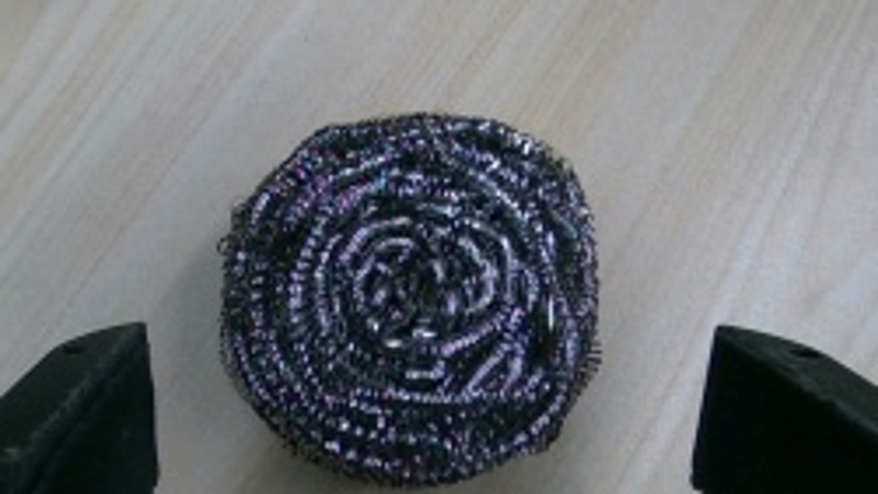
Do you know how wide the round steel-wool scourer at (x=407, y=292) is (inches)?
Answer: Best guess: 2.1 in.
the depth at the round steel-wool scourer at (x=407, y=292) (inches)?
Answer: Close to 4.1 in.
